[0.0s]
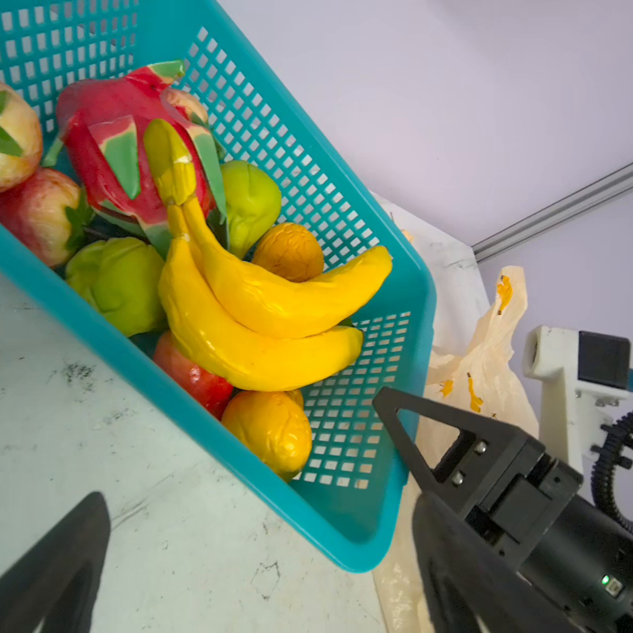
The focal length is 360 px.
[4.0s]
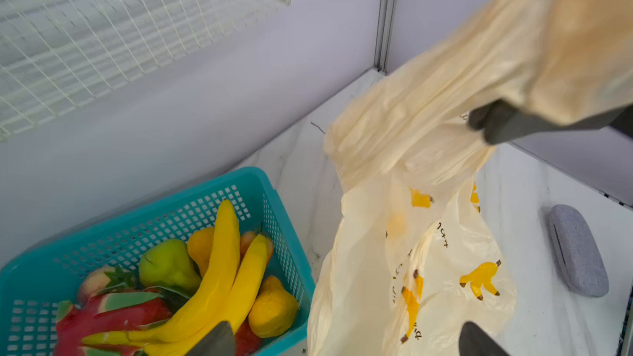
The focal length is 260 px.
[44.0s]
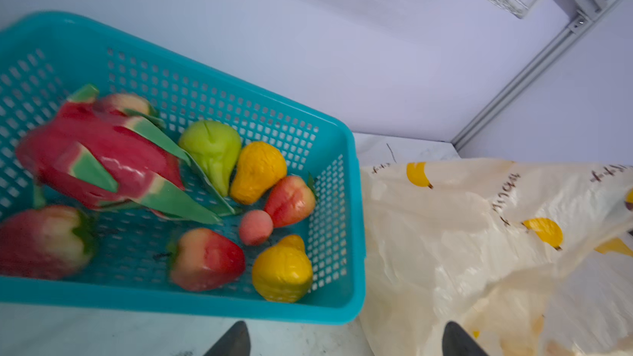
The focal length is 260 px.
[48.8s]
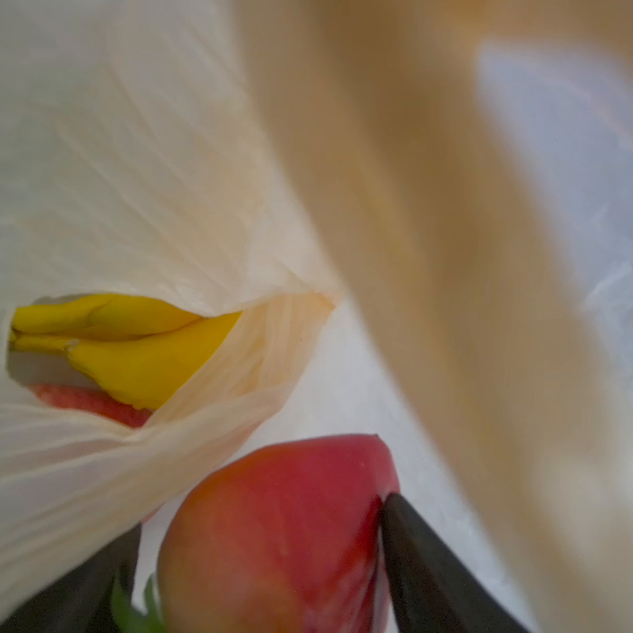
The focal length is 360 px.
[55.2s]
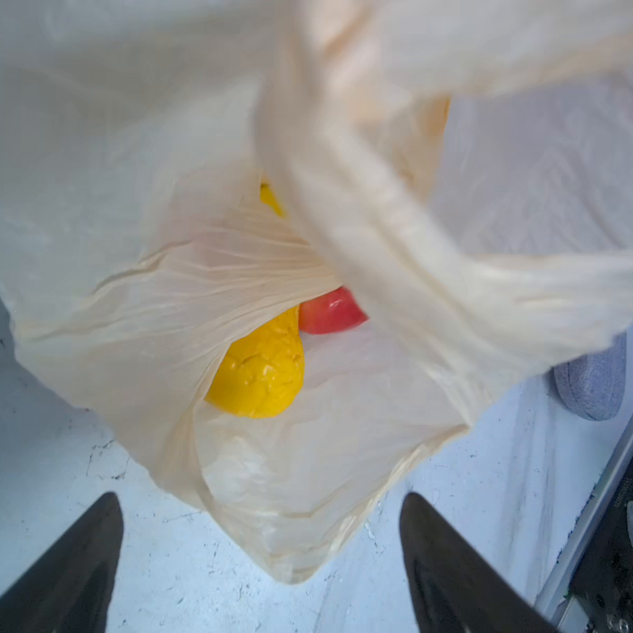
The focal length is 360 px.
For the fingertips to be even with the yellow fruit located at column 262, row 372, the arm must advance 3.0 inches.
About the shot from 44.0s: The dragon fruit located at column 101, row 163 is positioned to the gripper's left.
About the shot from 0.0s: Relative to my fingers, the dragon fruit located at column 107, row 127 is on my left.
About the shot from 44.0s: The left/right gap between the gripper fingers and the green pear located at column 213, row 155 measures 6.2 inches left.
